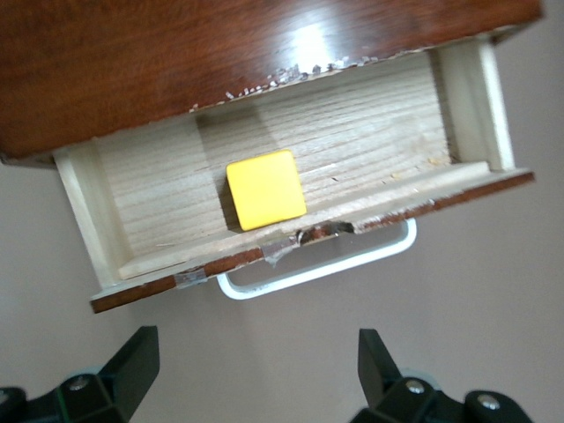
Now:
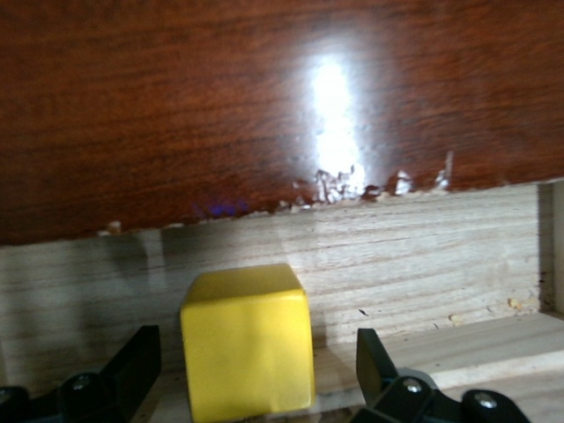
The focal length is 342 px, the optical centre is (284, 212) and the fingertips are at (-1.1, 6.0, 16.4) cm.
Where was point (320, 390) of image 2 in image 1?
[310, 212]
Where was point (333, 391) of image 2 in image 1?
[318, 212]
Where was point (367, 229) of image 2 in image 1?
[327, 126]
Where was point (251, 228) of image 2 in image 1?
[257, 136]
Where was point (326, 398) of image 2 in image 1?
[314, 216]
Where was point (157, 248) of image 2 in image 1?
[202, 156]
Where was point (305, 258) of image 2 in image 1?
[292, 149]
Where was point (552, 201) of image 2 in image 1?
[444, 90]
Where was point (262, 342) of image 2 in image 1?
[272, 179]
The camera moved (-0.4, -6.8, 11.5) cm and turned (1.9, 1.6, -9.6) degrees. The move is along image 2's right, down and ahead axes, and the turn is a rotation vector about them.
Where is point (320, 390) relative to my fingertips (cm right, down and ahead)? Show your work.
Same point in image 1: (310, 212)
Lens distortion: small
Corrected for the turn = (310, 212) rotated by (-1.9, -1.6, 9.6) degrees = (299, 227)
Parallax in y = 227 - 390 = -163 px
Pixels from centre = 227 - 212 = 15 px
Depth = (focal length * move down - pixels from centre * move ahead) / parallax = (342 * (-6.8) - 15 * 11.5) / (-163) = (-2325.6 - 172.5) / (-163) = -2498.1 / (-163) = 15.3 cm
Right of the camera = (x - centre x) * depth / focal length = (320 - 284) * 15.3 / 342 = 1.6 cm
Down from the camera = (y - centre y) * depth / focal length = (390 - 212) * 15.3 / 342 = 8.0 cm
From the fingertips = (right, down, depth) - fingertips = (1.6, 8.0, 15.3) - (-1.1, 6.0, 16.4) = (2.7, 2.0, -1.1) cm
Between the fingers? no
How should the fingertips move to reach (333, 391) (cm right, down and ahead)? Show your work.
Same point in image 1: (318, 212)
Lens distortion: small
Corrected for the turn = (318, 212) rotated by (-1.9, -1.6, 9.6) degrees = (307, 228)
Parallax in y = 228 - 391 = -163 px
Pixels from centre = 228 - 212 = 16 px
Depth = (focal length * move down - pixels from centre * move ahead) / parallax = (342 * (-6.8) - 16 * 11.5) / (-163) = (-2325.6 - 184) / (-163) = -2509.6 / (-163) = 15.4 cm
Right of the camera = (x - centre x) * depth / focal length = (333 - 284) * 15.4 / 342 = 2.2 cm
Down from the camera = (y - centre y) * depth / focal length = (391 - 212) * 15.4 / 342 = 8.1 cm
From the fingertips = (right, down, depth) - fingertips = (2.2, 8.1, 15.4) - (-1.1, 6.0, 16.4) = (3.3, 2.1, -1.0) cm
Between the fingers? no
